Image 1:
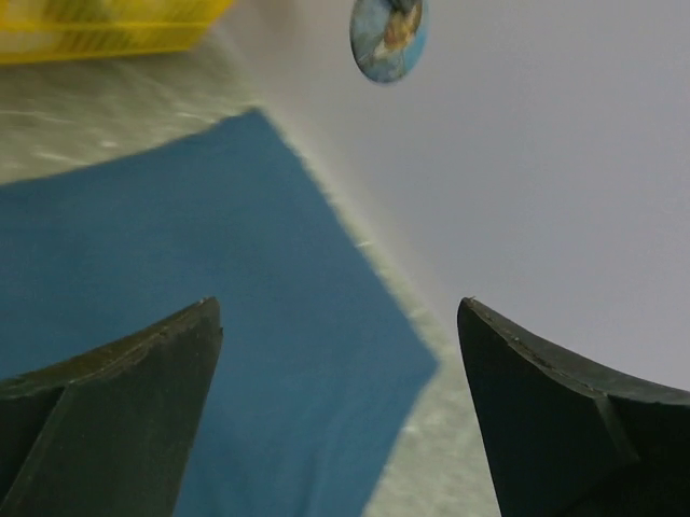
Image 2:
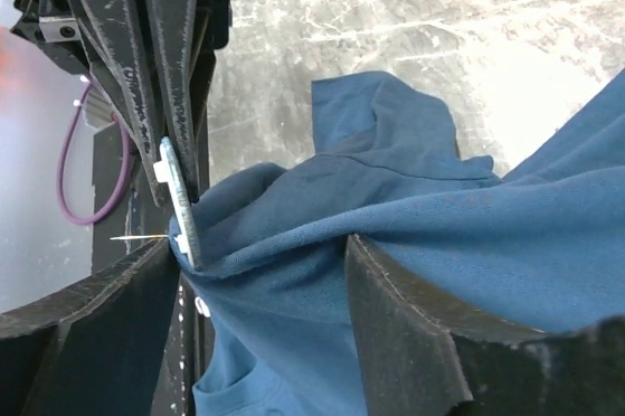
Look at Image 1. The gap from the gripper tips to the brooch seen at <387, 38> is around 10.9 cm.
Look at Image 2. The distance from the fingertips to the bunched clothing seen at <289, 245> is 1.0 cm.
